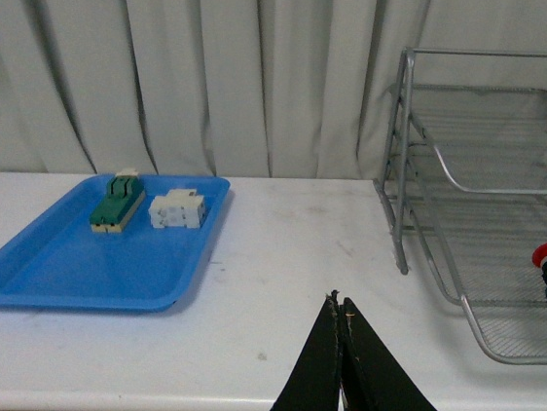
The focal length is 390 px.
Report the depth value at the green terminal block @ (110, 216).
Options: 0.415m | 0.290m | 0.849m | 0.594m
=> 0.594m
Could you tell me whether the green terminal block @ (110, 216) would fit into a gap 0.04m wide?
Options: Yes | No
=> No
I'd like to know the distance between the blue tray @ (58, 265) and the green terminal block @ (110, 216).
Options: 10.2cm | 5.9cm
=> 10.2cm
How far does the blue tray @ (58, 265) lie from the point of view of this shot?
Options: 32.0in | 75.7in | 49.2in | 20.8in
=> 20.8in
